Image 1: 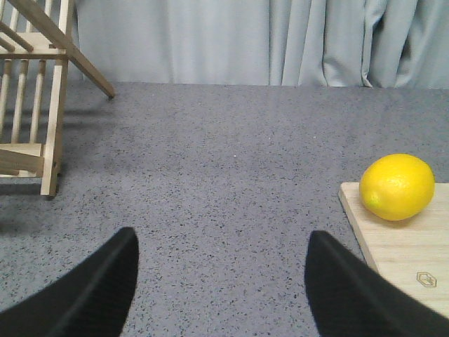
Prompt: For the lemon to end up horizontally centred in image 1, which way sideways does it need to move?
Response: Left.

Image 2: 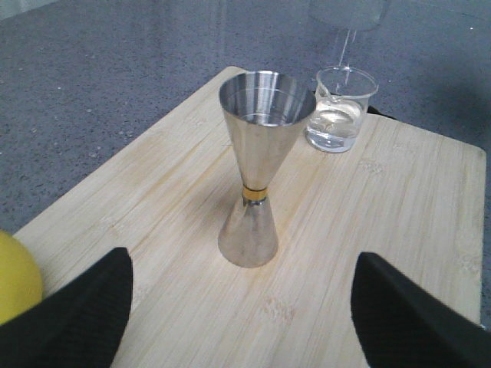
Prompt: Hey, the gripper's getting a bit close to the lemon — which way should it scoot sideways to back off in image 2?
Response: Right.

